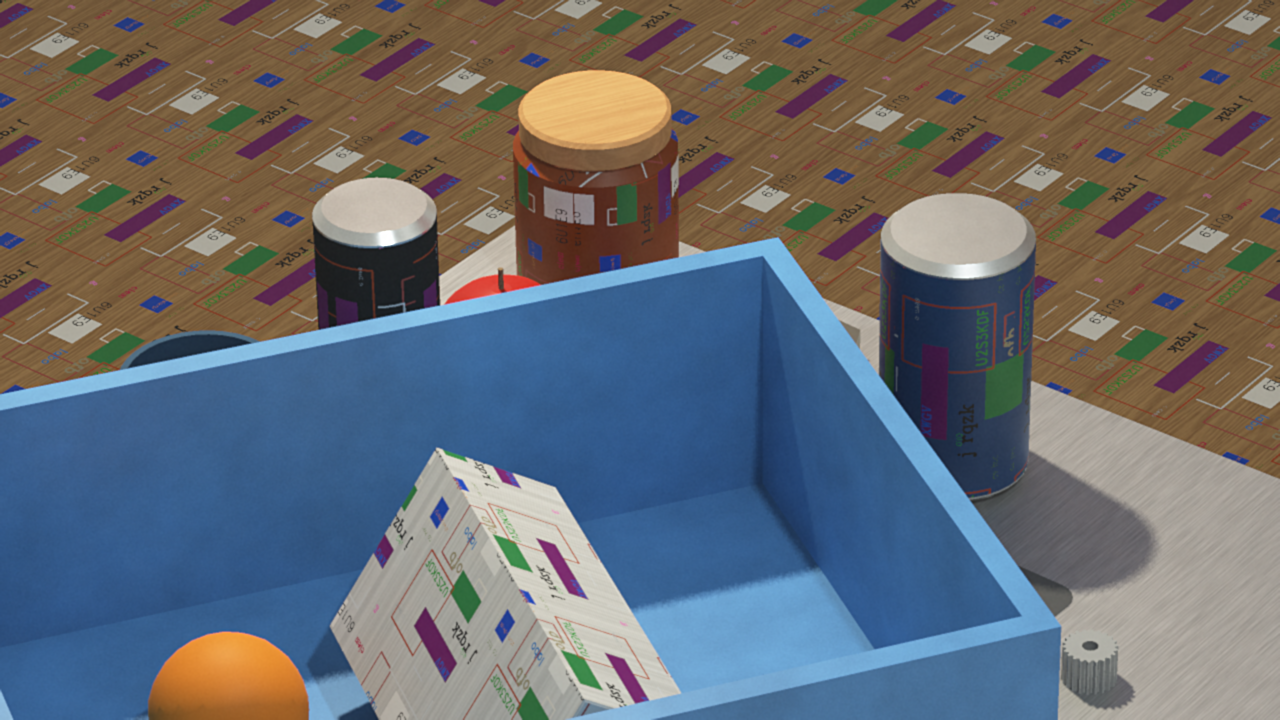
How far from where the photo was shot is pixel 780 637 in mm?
2196

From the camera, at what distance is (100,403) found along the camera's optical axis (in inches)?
84.64

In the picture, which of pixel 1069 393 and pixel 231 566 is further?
pixel 1069 393

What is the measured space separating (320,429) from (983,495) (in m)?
0.30

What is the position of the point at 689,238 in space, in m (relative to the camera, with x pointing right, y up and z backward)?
(0.039, 0.096, -4.174)

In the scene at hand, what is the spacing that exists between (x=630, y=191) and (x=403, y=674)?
0.35 m

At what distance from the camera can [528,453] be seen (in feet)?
7.34

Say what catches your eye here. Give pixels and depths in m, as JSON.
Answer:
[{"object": "gear", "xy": [1089, 662], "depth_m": 2.156}, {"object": "can", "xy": [961, 332], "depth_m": 2.229}]

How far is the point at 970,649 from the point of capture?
199.2 cm

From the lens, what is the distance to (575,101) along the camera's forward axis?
2388mm

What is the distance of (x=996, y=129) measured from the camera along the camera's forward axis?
4310 millimetres

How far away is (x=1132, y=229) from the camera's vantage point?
4178mm

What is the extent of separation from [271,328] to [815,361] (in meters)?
1.92

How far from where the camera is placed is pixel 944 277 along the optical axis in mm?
2215

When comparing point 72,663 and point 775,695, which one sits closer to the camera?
point 775,695

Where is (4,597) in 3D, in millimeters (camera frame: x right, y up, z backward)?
(-264, -99, -2184)

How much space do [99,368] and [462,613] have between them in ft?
6.52

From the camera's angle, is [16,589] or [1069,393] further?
[1069,393]
